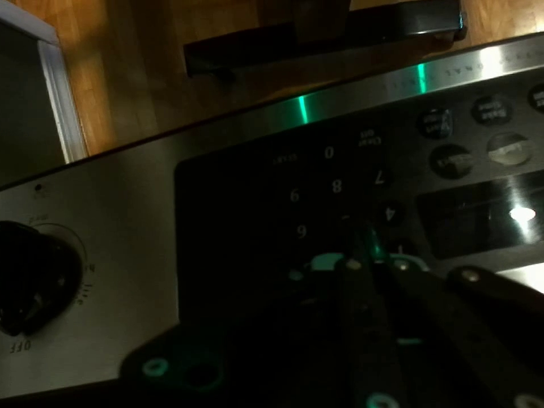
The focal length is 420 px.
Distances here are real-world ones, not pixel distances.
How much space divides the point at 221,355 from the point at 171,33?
113.5 cm

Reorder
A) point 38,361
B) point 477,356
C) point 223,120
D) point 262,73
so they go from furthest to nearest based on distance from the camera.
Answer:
point 262,73
point 223,120
point 38,361
point 477,356

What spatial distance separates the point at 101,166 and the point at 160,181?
37 millimetres

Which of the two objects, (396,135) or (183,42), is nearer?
(396,135)

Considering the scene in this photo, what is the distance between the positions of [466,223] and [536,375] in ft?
0.349

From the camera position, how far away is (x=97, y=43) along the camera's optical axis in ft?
3.657

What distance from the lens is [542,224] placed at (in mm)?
167

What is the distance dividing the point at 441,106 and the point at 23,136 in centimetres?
98.0

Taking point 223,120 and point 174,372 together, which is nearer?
point 174,372

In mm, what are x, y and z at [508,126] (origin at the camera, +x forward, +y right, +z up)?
(187, 107, 35)

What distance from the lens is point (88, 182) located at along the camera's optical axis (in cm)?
22.0

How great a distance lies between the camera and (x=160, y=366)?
0.281 feet

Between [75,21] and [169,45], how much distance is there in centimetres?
26.7

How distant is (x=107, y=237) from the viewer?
0.668 feet

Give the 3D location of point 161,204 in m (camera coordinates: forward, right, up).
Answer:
(0.205, -0.054, 0.000)

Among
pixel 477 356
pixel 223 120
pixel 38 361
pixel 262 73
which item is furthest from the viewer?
pixel 262 73

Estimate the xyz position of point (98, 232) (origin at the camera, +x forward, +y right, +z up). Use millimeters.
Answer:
(206, -86, -14)

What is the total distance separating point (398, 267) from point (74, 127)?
1164 millimetres

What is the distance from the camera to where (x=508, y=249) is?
166mm

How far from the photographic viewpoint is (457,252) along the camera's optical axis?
16.9 centimetres

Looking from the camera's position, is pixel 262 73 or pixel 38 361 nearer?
pixel 38 361

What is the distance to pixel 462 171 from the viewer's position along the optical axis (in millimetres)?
182

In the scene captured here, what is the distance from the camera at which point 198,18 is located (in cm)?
107.8
